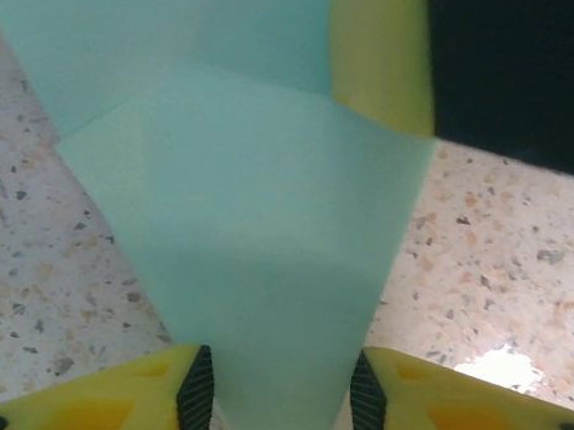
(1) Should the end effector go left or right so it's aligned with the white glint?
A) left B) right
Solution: B)
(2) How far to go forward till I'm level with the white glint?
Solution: 1.2 cm
